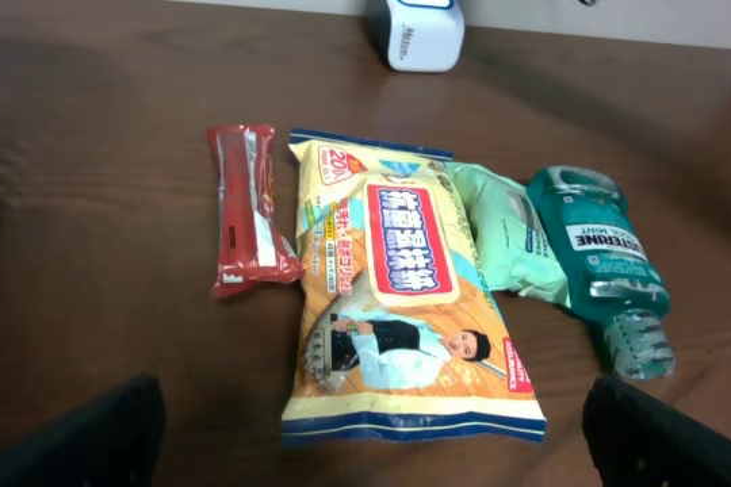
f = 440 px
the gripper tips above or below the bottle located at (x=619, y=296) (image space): below
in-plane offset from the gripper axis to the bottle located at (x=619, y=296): right: 6 in, down: 3 in
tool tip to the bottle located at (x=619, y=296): 9 in
